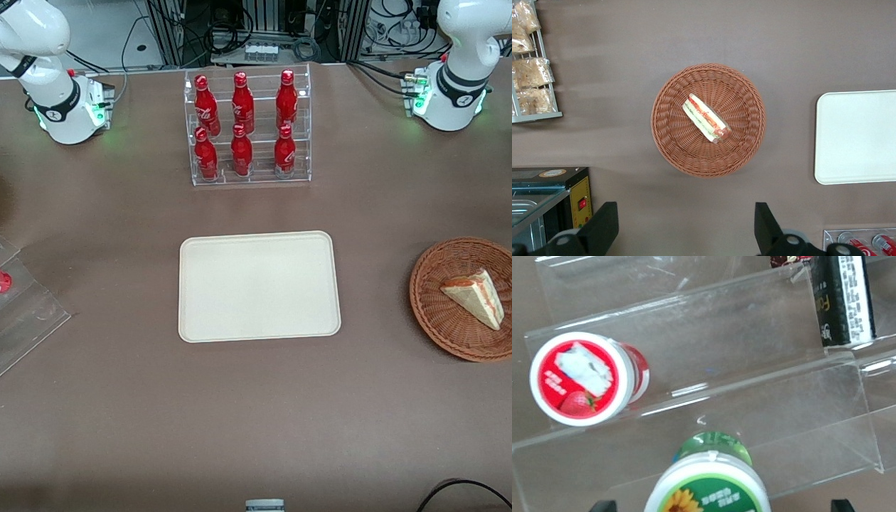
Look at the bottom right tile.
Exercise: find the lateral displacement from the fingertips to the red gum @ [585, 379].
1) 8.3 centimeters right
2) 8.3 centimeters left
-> 2
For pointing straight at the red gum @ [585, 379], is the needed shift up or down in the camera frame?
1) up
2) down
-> 1
